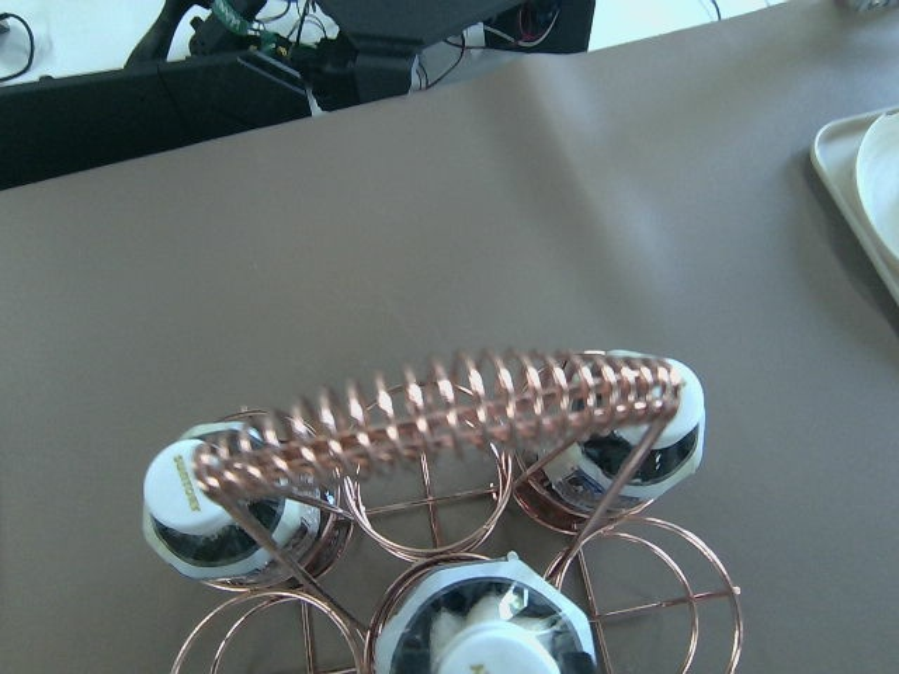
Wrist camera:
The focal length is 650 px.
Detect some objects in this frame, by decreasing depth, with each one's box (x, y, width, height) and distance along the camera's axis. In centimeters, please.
white tray: [811, 108, 88, 195], 53.7 cm
copper wire rack: [171, 351, 572, 323], 43.7 cm

